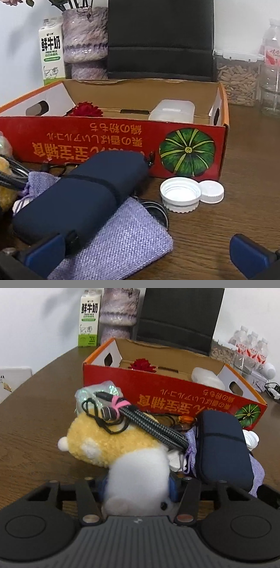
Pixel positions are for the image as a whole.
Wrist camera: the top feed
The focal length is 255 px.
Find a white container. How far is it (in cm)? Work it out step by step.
Location: (171, 110)
Edges: (153, 109), (194, 112)
Size in pixels = √((194 - 153)² + (112 - 109)²) = 41 px
Physical size ≈ 6.4 cm
Depth = focal length · physical size / size in pixels = 255 · 6.4 / 41 = 39.8 cm
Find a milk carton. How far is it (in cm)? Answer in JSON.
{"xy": [52, 55], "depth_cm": 63.8}
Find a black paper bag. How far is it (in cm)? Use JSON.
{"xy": [161, 28], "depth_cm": 51.8}
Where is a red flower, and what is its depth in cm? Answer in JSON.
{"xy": [86, 109], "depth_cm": 43.9}
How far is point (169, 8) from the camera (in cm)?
48.5
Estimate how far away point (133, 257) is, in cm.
18.2
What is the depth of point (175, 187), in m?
0.26
